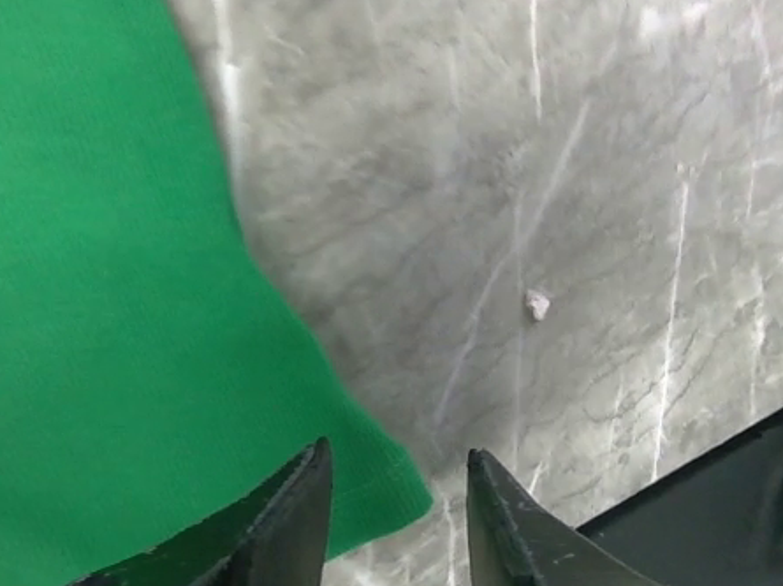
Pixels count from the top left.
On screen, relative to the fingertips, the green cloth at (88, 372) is higher.
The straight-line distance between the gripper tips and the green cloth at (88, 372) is 7.4 cm.
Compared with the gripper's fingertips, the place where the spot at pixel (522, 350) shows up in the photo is higher.
